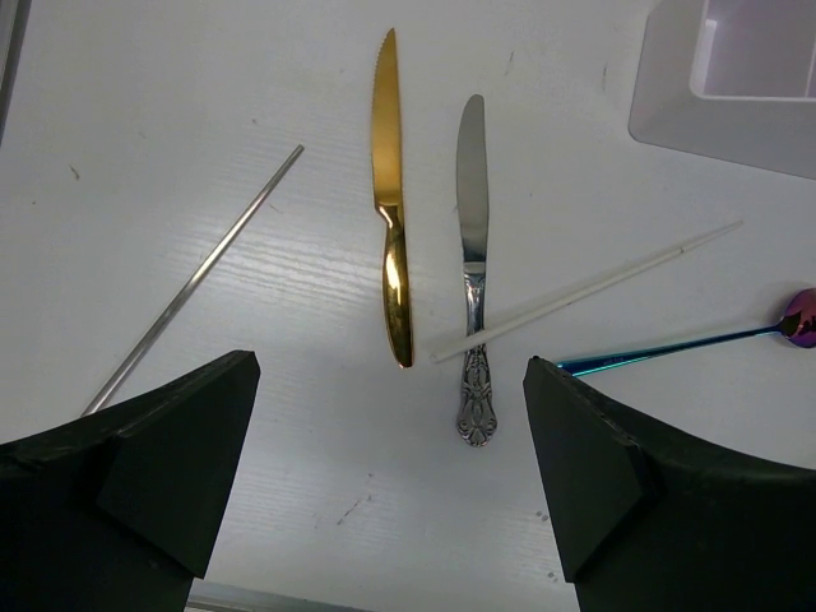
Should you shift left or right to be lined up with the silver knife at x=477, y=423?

right

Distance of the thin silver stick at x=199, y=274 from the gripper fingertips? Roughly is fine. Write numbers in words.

twenty-one centimetres

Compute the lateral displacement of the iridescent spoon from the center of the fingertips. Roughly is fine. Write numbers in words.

right: twenty-six centimetres

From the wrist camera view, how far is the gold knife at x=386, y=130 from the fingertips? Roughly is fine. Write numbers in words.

twenty-two centimetres

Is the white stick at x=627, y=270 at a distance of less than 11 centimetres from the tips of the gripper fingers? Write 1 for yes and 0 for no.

0

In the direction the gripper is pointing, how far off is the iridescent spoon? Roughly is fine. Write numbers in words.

twelve centimetres

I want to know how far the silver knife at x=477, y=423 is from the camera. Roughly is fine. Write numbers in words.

thirty-three centimetres

